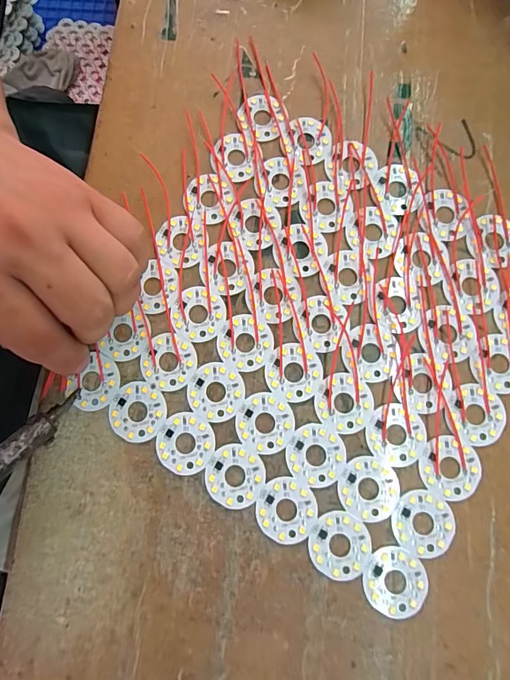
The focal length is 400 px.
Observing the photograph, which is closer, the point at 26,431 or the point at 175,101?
the point at 26,431

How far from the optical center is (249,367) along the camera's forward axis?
0.226 metres

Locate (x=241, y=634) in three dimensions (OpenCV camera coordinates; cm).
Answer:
(-0.8, 13.8, 22.4)

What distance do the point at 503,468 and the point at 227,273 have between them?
0.578 ft

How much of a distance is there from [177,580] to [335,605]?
7.9cm

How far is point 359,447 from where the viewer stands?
228mm

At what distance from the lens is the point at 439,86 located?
0.236 m

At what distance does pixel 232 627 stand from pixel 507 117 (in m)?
0.324

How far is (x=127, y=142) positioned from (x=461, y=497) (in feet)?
0.886

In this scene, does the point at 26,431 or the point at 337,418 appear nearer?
the point at 26,431

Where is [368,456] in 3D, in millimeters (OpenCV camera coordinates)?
(58, 56, 227)

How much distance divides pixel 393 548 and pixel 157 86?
0.961 ft

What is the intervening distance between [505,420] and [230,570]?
16.2cm

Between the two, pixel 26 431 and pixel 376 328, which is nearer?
pixel 26 431

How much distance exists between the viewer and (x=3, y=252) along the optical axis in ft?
0.482

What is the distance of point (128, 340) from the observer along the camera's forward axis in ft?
0.738

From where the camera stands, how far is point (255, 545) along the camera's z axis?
22.5 cm

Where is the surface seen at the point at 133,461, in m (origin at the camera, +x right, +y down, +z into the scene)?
(-0.066, 0.060, 0.225)

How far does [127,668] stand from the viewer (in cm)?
22.3

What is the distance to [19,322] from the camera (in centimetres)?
16.0

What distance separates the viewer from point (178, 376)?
22.5 centimetres
